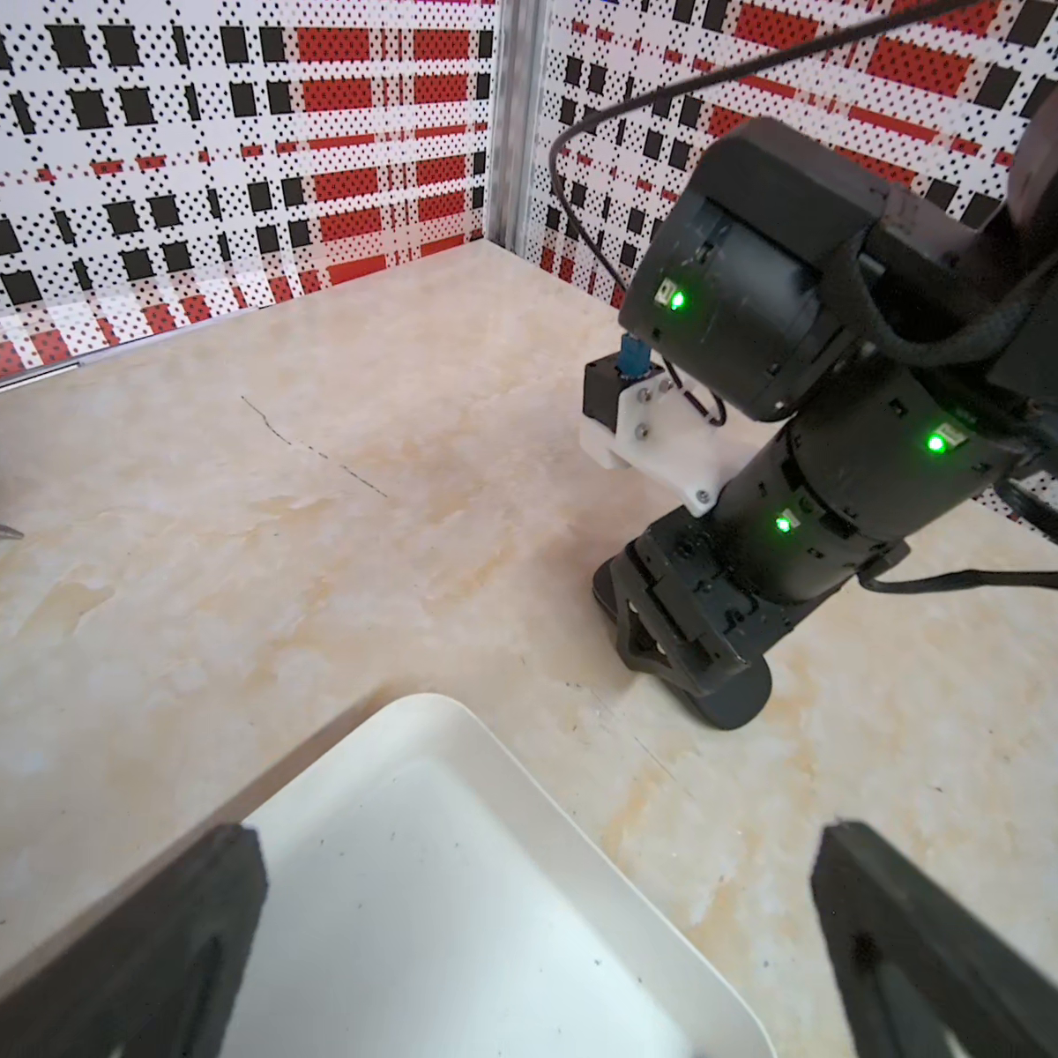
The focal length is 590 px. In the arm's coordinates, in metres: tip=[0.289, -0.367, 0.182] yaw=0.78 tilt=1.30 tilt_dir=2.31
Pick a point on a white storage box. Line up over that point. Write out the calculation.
White storage box: at (410, 726)
Going straight down, the gripper lands at: (467, 1052)
Gap right in the image ≈ -0.034 m
Gap up in the image ≈ 0.103 m
Image right, in the arm's axes = (cos(yaw), sin(yaw)) = (cos(0.78), sin(0.78)) = (0.711, 0.703)
Image up, in the arm's axes = (-sin(yaw), cos(yaw)) = (-0.703, 0.711)
Move = gap right × image right + gap up × image up = -0.034 × (0.711, 0.703) + 0.103 × (-0.703, 0.711) = (-0.097, 0.049) m
Target = tip + move = (0.289, -0.367) + (-0.097, 0.049) = (0.192, -0.318) m
Distance to move = √((-0.097)² + 0.049²) = 0.109 m
Already lined up (within 0.02 m)? 0.109 ≥ 0.02, so no
